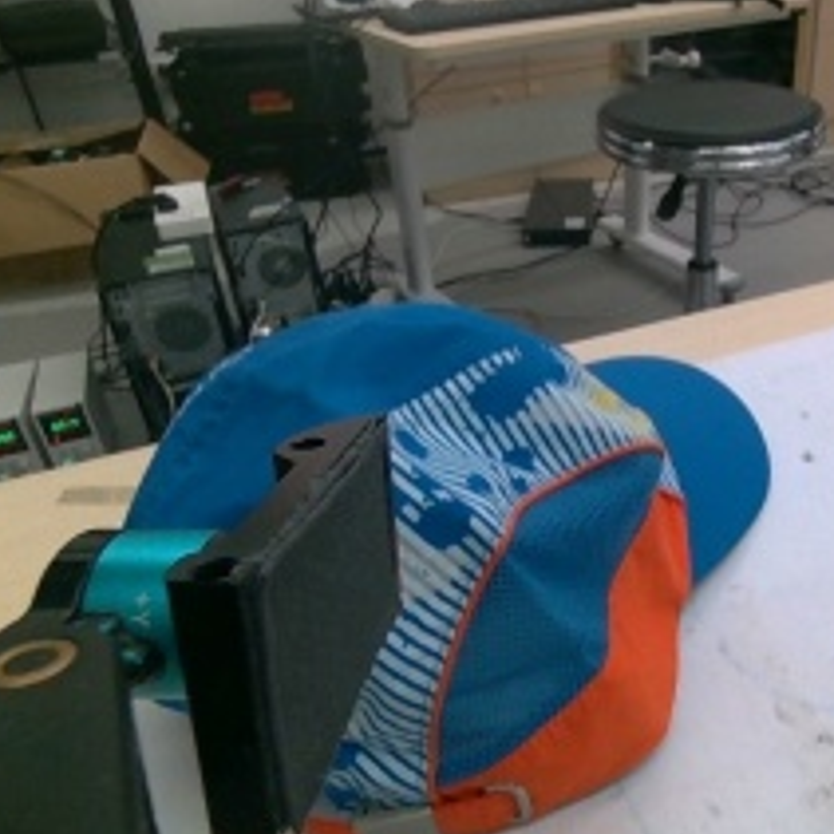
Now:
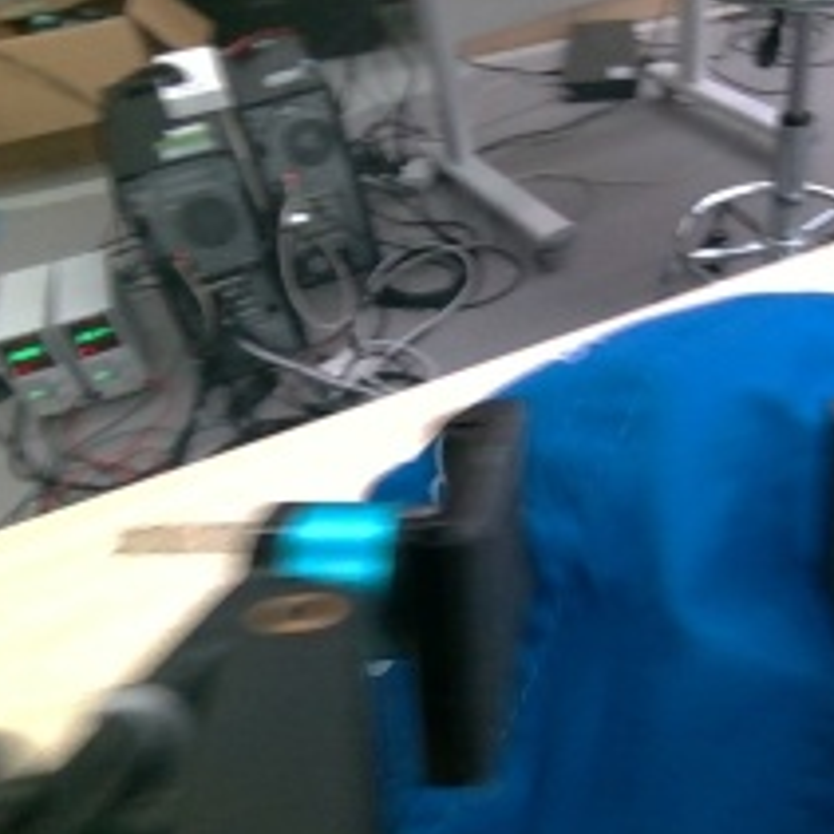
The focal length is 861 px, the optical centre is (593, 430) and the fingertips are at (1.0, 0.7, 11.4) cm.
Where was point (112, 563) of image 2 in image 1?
[55, 509]
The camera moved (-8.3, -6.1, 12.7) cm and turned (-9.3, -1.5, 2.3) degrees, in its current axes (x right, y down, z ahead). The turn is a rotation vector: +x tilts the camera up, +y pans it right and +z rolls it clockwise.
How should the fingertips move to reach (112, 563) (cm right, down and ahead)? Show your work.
In image 1: (55, 509)
Lens distortion: small
Without the rotation = (55, 509) rotated by (9.3, 1.5, -2.3) degrees = (88, 390)
Shift in y = 390 - 563 = -173 px
Pixels from centre = 390 - 430 = -40 px
Depth = (focal length × move down - pixels from centre × move ahead) / shift = (861 × (-6.1) - (-40) × 12.7) / (-173) = (-5252.1 - (-508)) / (-173) = -4744.1 / (-173) = 27.4 cm
Right of the camera = (x - centre x) × depth / focal length = (112 - 593) × 27.4 / 861 = -15.3 cm
Down from the camera = (y - centre y) × depth / focal length = (563 - 430) × 27.4 / 861 = 4.2 cm
Offset = (right, down, depth) - fingertips = (-15.3, 4.2, 27.4) - (1.0, 0.7, 11.4) = (-16.3, 3.5, 16.0) cm
Between the fingers? no
